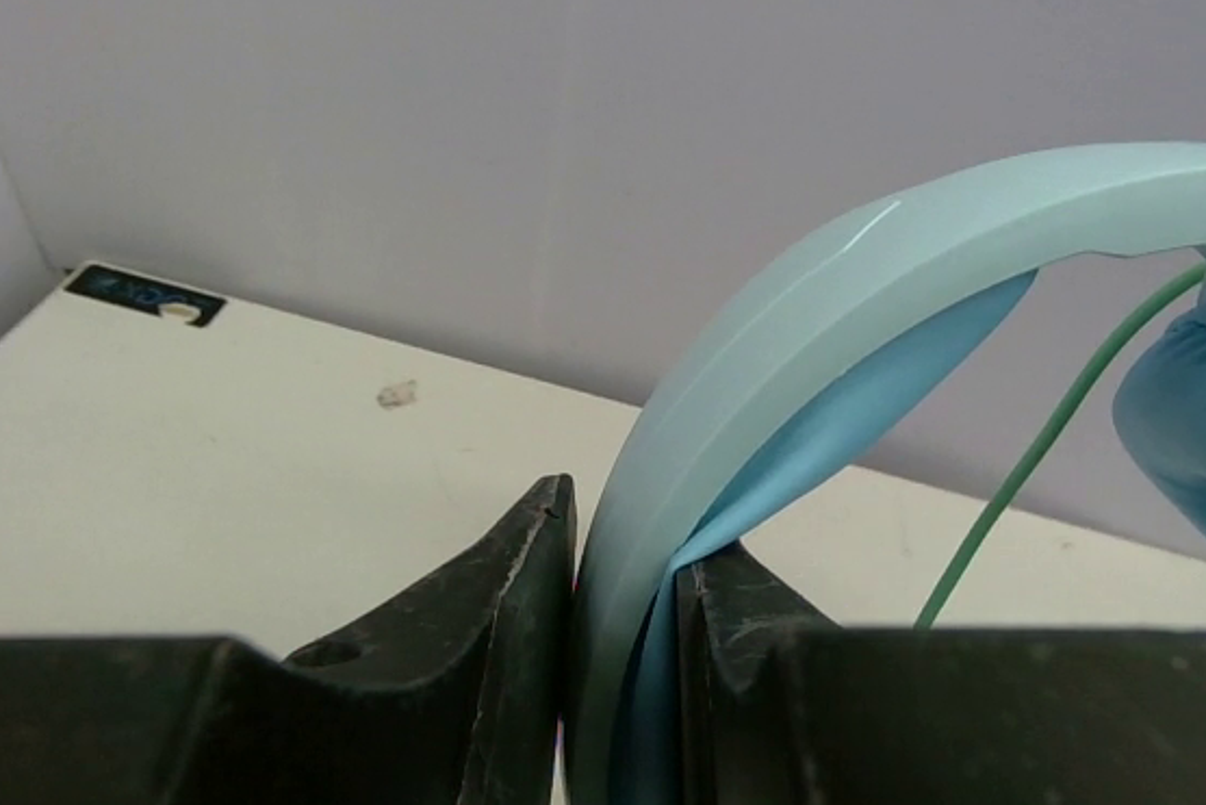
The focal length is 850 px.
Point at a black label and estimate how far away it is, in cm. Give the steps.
Position in the image: (122, 289)
Edge pixels: (77, 277), (215, 313)
Size in the image = √((215 - 77)² + (313 - 277)²) = 143 px
True size ≈ 10.9 cm
Depth = focal length · true size / size in the image = 850 · 10.9 / 143 = 64.8 cm
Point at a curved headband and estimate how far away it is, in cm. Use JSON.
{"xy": [875, 274], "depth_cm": 10.3}
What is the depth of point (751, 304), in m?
0.11
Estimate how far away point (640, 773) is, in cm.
11.7
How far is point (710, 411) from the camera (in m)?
0.11
